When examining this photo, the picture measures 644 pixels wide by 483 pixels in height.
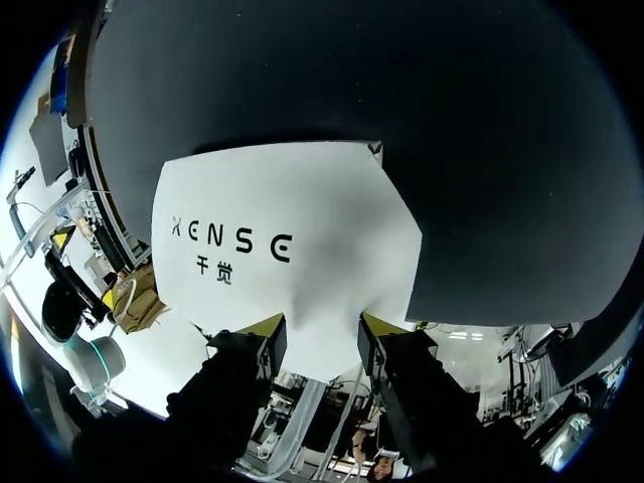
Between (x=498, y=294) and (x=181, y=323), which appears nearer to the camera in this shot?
(x=498, y=294)

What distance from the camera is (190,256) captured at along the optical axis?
0.15 m

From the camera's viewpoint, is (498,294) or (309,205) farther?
(498,294)

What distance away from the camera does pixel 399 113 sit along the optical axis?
0.11 metres

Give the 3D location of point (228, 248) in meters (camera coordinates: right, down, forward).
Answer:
(-0.065, 0.004, 0.135)

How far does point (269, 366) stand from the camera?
0.253ft

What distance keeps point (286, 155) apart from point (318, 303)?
0.290 ft

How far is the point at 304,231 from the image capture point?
11.6cm

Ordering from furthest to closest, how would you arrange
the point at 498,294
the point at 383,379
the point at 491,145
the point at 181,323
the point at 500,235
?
1. the point at 181,323
2. the point at 498,294
3. the point at 500,235
4. the point at 491,145
5. the point at 383,379

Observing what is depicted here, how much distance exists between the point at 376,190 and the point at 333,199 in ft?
0.08

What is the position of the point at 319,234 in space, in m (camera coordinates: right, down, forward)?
(-0.003, -0.004, 0.114)

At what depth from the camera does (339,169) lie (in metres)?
0.11

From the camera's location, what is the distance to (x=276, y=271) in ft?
0.41

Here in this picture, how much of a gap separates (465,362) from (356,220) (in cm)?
227.4

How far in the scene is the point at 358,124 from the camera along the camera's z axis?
0.13 meters

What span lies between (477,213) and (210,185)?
204 mm

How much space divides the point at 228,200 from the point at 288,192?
4.8cm

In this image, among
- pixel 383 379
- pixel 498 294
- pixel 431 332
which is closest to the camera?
pixel 383 379

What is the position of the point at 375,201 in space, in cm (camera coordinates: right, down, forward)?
(2.7, -2.1, 10.7)

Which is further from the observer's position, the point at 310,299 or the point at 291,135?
the point at 291,135

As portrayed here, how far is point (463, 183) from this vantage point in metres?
0.12

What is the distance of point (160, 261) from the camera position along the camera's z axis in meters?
0.17
